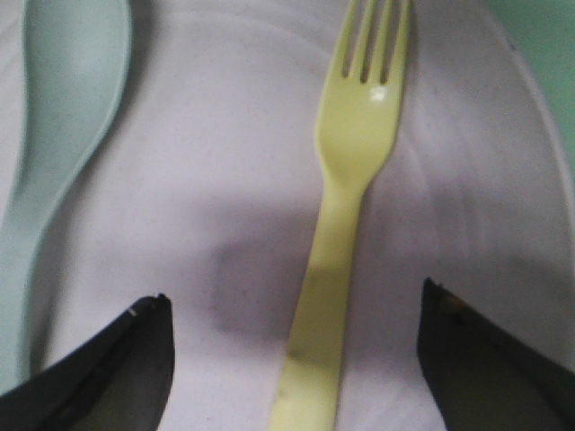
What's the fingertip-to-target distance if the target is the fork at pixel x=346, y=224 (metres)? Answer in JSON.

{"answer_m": 0.038}

